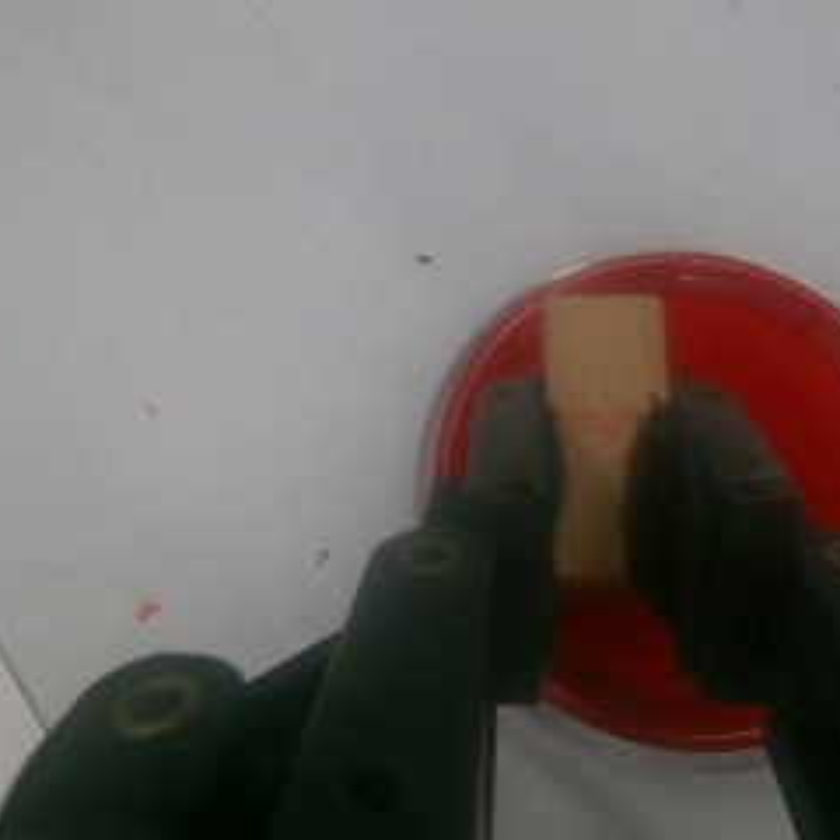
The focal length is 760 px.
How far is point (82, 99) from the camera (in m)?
0.153
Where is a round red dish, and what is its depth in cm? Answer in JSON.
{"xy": [764, 341], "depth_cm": 12.2}
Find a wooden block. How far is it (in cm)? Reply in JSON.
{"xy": [603, 327], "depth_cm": 9.8}
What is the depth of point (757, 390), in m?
0.120
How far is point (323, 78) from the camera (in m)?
0.155
